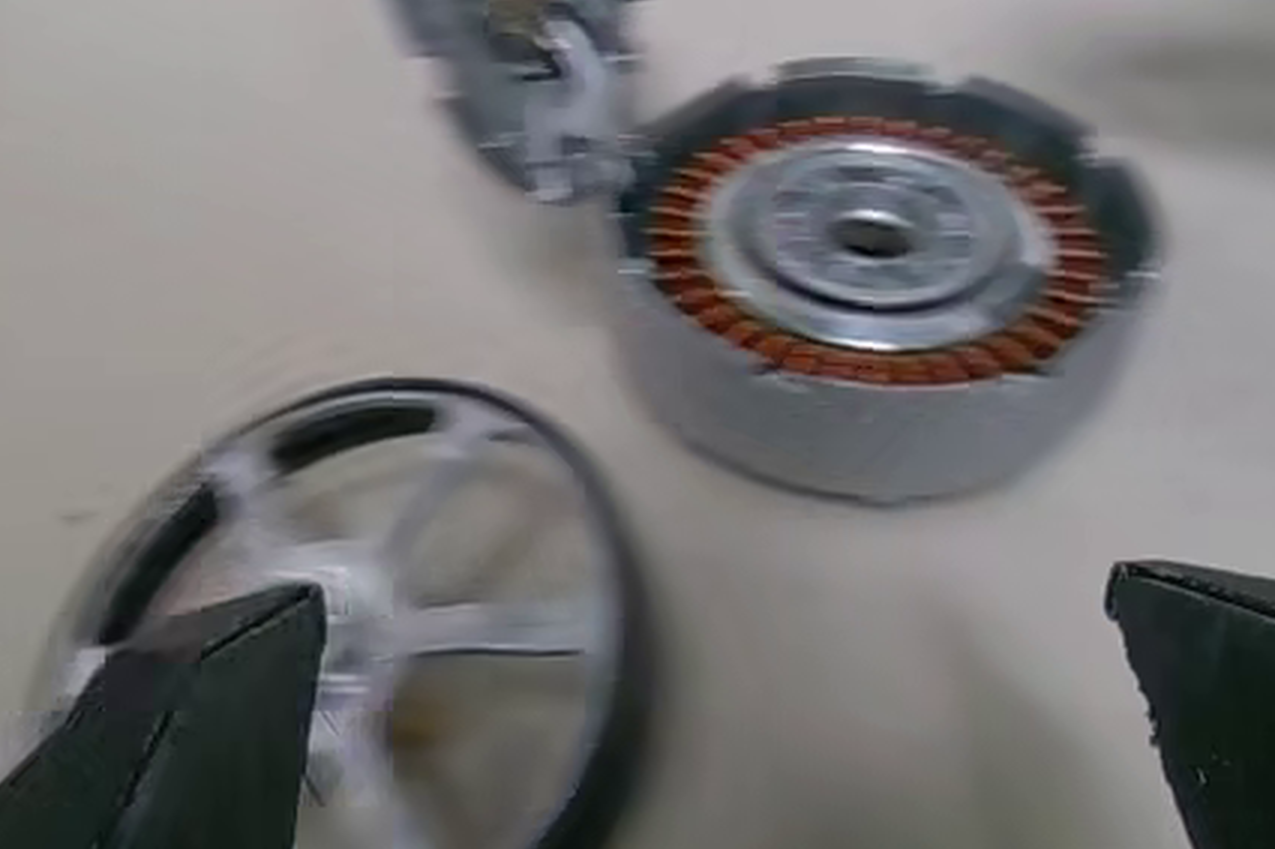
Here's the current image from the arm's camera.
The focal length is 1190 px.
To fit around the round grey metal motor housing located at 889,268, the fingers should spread 8.2 centimeters.
